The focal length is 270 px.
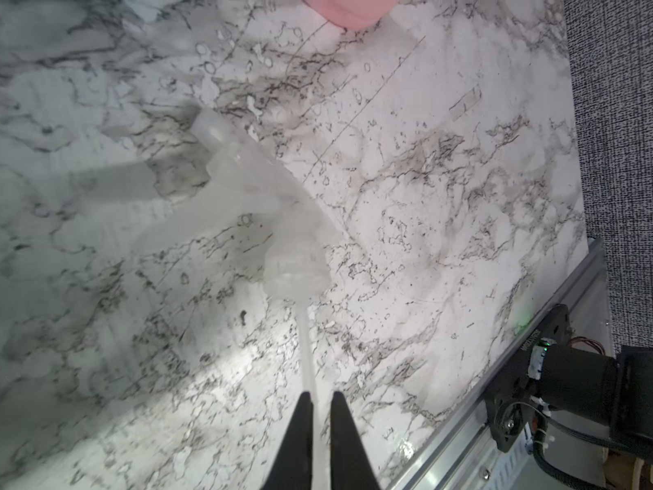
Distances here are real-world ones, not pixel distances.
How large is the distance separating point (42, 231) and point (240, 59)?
10.8cm

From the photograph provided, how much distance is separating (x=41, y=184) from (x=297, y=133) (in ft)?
0.36

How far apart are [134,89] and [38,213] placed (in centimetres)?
5.7

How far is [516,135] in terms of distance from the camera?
0.30 meters

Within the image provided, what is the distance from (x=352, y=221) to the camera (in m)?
0.18

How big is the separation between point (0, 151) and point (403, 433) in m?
0.26

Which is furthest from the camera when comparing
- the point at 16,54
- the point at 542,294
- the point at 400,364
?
the point at 542,294

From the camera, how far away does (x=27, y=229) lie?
0.09 meters

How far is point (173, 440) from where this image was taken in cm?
12.0

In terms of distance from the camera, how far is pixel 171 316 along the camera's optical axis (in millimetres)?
119

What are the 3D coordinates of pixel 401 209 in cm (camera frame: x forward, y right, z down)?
(20.2, 5.5, -2.4)

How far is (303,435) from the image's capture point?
67 millimetres

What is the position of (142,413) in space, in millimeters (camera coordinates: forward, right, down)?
(113, -79, 68)

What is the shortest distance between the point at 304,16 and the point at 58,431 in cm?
21.2

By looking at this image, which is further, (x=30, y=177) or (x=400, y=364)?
(x=400, y=364)

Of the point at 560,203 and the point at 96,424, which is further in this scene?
the point at 560,203

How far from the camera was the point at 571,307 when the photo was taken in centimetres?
38.7

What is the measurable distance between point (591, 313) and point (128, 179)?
1.964 feet

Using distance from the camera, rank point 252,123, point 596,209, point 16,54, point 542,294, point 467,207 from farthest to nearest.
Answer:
point 596,209 → point 542,294 → point 467,207 → point 252,123 → point 16,54

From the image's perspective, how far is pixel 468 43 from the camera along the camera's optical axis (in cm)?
24.6

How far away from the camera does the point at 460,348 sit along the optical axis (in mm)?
250

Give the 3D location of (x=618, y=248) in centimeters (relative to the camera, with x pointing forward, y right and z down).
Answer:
(46.3, 47.7, 0.6)

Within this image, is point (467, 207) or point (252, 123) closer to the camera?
point (252, 123)
